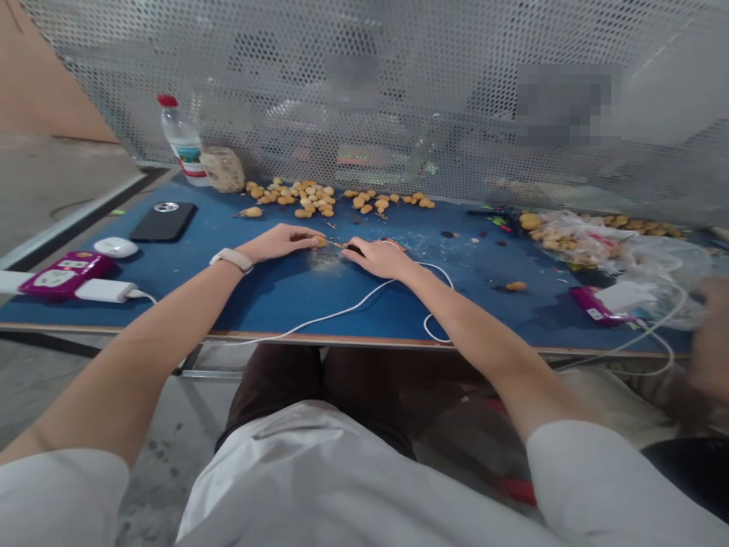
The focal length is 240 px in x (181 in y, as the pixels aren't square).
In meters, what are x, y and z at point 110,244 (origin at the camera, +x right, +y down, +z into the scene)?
(-0.438, -0.068, 0.376)

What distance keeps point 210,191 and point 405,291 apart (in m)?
0.59

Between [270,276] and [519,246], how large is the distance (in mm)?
624

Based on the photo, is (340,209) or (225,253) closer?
(225,253)

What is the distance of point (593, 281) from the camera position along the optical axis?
582 mm

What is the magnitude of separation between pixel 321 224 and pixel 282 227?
0.14 meters

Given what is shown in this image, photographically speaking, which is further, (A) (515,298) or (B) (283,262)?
(A) (515,298)

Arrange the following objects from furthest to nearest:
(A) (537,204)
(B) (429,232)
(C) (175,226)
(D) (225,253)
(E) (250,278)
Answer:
(A) (537,204) > (B) (429,232) > (C) (175,226) > (E) (250,278) > (D) (225,253)

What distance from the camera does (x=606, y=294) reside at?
0.49m

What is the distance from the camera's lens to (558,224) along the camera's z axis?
66.6 centimetres

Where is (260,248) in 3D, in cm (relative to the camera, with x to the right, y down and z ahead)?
(-18.2, -5.8, 39.8)

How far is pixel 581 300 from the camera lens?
1.696 feet

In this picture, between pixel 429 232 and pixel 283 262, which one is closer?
pixel 283 262

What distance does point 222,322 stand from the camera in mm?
340

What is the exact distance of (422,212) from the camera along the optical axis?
683mm

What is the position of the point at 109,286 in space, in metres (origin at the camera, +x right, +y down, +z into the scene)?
(-0.378, 0.024, 0.320)

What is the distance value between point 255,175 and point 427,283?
0.61m

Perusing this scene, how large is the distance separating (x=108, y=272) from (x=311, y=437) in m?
0.51

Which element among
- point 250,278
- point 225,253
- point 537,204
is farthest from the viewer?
point 537,204

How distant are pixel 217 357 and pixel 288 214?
3.238ft

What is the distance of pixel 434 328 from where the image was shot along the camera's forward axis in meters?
0.40

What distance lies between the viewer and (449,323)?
1.230 feet

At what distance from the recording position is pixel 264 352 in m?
0.56
